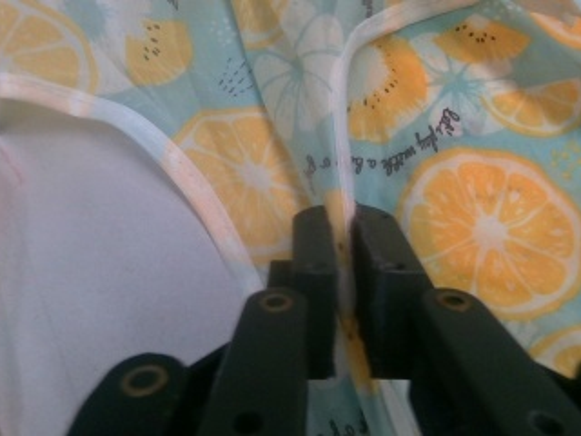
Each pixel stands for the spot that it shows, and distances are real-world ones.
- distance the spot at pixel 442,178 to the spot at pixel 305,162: 4.3 cm.
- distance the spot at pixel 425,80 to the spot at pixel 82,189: 11.5 cm.
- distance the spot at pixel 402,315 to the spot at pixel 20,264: 11.0 cm.
